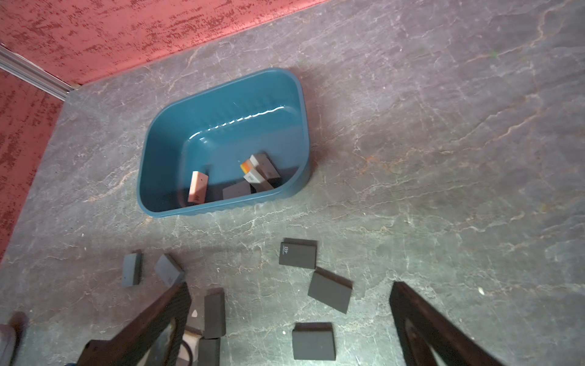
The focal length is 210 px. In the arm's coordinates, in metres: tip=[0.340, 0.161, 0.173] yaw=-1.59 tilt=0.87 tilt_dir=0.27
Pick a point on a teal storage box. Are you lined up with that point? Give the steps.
Teal storage box: at (241, 104)
Where the gripper would land if it went straight down: (334, 277)
Error right in the image ≈ -0.123 m
Error up in the image ≈ 0.227 m
Image right, in the arm's axes = (cos(yaw), sin(yaw)) = (cos(-1.59), sin(-1.59)) = (-0.019, -1.000)
Image up, in the arm's axes = (-sin(yaw), cos(yaw)) = (1.000, -0.019)
Move = error right × image right + error up × image up = -0.123 × (-0.019, -1.000) + 0.227 × (1.000, -0.019) = (0.229, 0.119) m
Goal = tip + move = (0.340, 0.161) + (0.229, 0.119) = (0.569, 0.280) m
Length of the move = √(0.229² + 0.119²) = 0.258 m
Lined up (within 0.02 m)? 0.258 ≥ 0.02, so no
